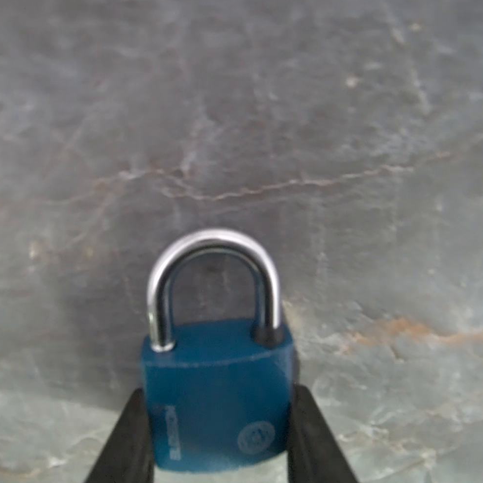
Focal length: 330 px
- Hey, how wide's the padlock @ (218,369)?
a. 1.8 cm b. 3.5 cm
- b
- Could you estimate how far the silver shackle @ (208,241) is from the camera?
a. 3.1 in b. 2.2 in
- a
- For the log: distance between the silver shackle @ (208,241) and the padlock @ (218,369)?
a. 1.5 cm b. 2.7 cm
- b
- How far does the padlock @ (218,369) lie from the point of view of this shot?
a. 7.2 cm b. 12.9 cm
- a
